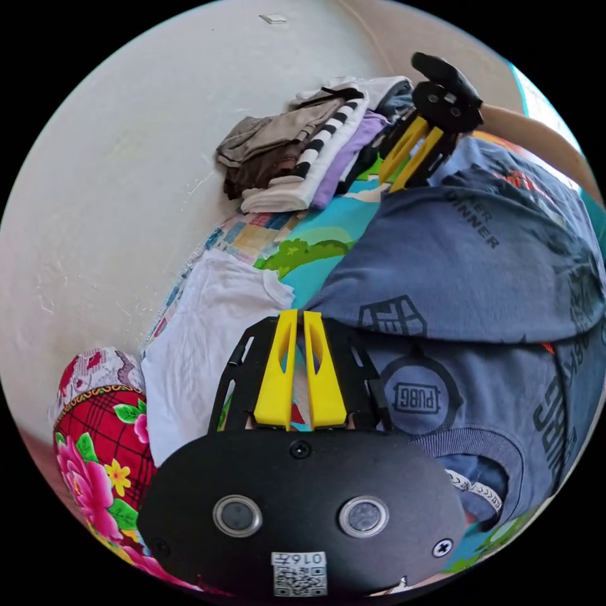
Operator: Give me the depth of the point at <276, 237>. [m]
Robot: 0.341 m
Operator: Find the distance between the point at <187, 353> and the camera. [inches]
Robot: 11.5 in
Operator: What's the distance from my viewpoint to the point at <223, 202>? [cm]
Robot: 44.9 cm
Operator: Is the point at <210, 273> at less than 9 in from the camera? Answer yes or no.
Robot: no
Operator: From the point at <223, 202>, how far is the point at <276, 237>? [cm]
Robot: 28.2 cm
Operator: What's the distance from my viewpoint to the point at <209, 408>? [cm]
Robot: 21.4 cm
